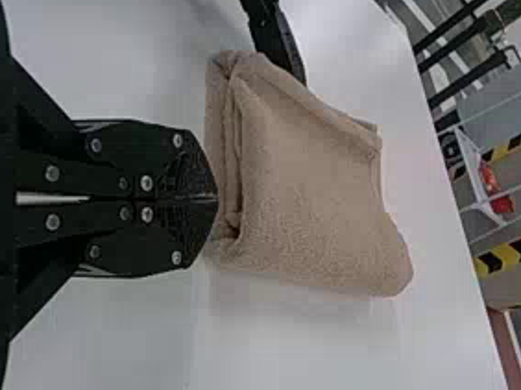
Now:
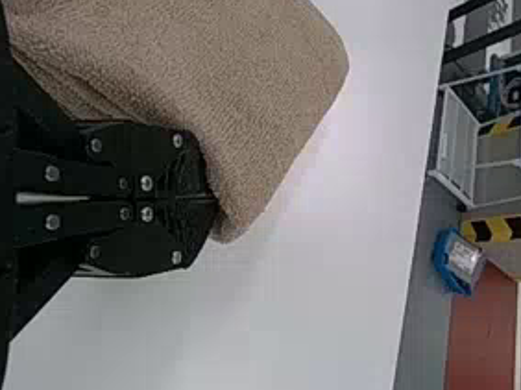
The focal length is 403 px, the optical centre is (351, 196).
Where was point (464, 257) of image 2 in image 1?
hidden
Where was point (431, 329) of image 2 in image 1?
hidden
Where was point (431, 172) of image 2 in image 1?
hidden
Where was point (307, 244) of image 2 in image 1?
[434, 288]
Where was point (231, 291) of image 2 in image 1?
[417, 322]
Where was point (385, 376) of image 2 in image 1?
[498, 366]
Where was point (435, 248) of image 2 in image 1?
hidden
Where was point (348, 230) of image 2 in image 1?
[446, 274]
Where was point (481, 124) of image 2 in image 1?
hidden
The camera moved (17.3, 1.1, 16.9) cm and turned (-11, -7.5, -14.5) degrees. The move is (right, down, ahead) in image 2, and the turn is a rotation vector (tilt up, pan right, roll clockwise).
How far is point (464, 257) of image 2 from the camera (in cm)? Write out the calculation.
In image 1: hidden, so can't triangulate
Depth by eye ≈ 194.8 cm
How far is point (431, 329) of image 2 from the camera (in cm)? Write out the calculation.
In image 1: hidden, so can't triangulate
Depth by eye ≈ 192.2 cm
